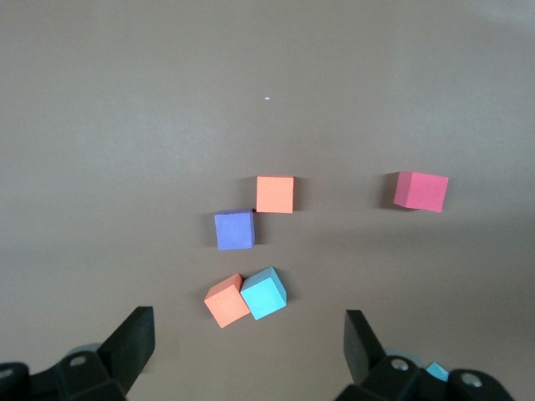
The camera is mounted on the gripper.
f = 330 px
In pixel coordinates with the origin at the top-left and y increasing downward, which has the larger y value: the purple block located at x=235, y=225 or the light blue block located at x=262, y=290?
the light blue block
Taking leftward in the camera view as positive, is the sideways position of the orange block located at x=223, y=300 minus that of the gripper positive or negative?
positive
